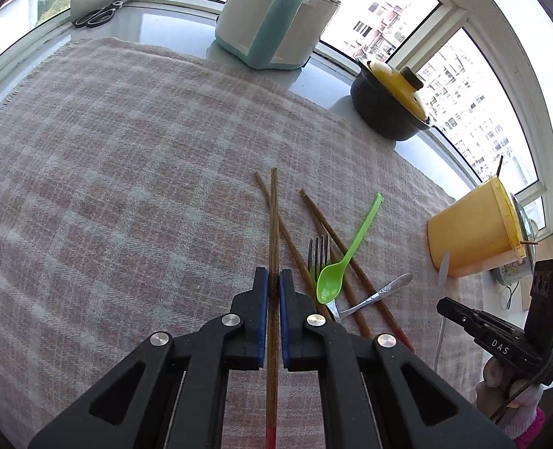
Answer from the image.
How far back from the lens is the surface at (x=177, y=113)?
7.6 inches.
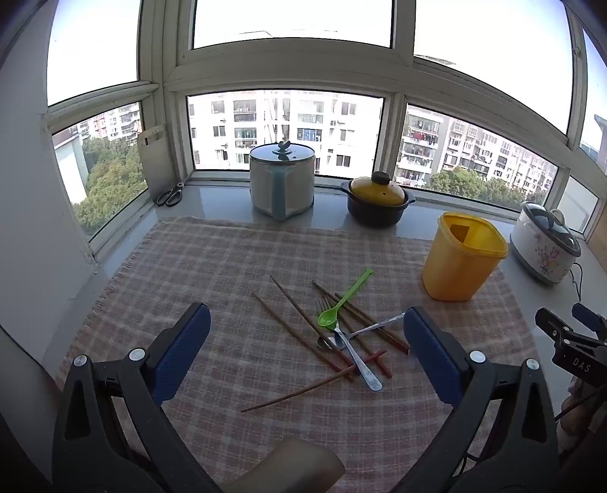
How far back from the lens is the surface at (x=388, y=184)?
21.6 inches.
